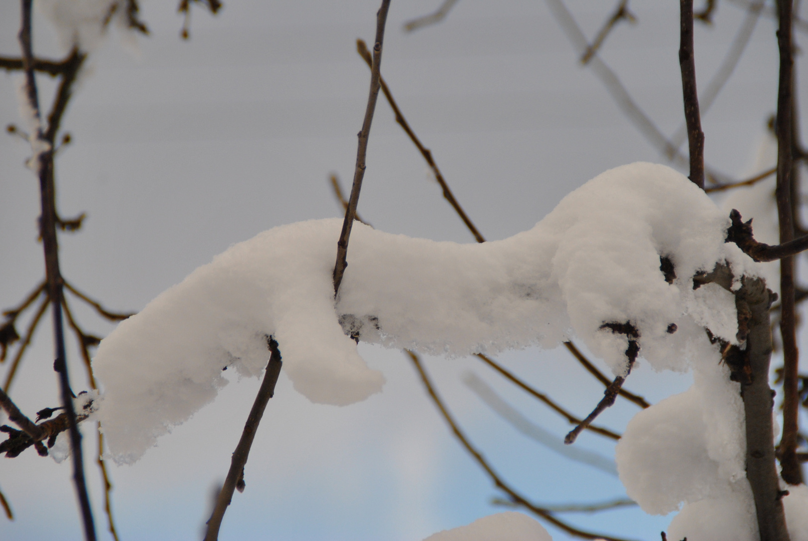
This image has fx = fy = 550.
Relative to the camera, the thick snow clump @ 424,299 sits at a depth of 30.2 cm.
The distance from the camera to the spot at 728,240 comes out to 30.1 cm.
As the crow flies, the spot at 636,192 to the thick snow clump @ 424,299 is 13.2 cm.
The distance from the camera to the spot at 636,192 is 30.3 cm.
The camera depth at the spot at 755,415 is 34.0 cm.
